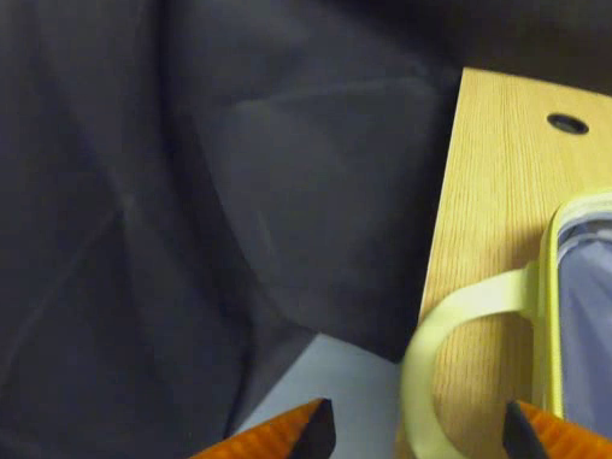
Question: From this vantage point, how far off is the spot at 109,387?
[A] 27.2 centimeters
[B] 14.6 centimeters
[C] 50.5 centimeters
Answer: C

Question: From this vantage point, how far off is the spot at 541,448?
[A] 5.4 centimeters
[B] 12.0 centimeters
[C] 3.6 centimeters
[D] 8.0 centimeters
Answer: D

Question: From this vantage point, how far off is the spot at 299,419?
[A] 8.1 centimeters
[B] 11.5 centimeters
[C] 16.3 centimeters
Answer: B

Question: From this vantage point, how far off is the spot at 452,316?
[A] 9.8 centimeters
[B] 17.1 centimeters
Answer: B

Question: From this vantage point, how far off is the spot at 484,435?
[A] 39.4 centimeters
[B] 23.7 centimeters
[C] 65.4 centimeters
[D] 14.3 centimeters
Answer: D

Question: Distance, the spot at 541,448 to the spot at 452,316?
[A] 9.5 centimeters
[B] 19.2 centimeters
Answer: A

